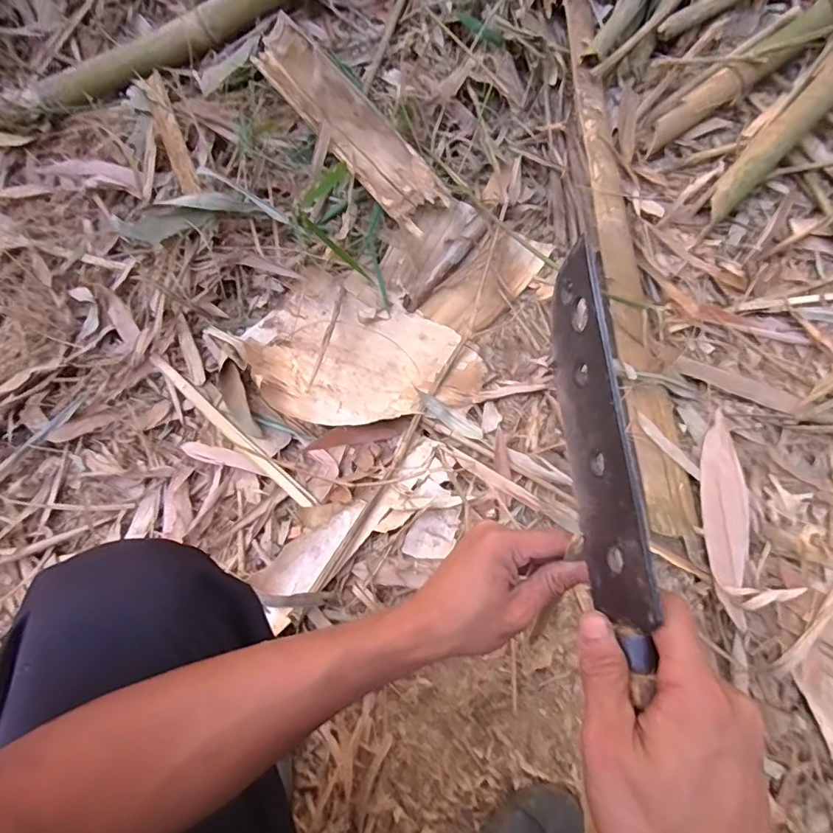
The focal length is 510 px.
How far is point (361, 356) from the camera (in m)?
0.76
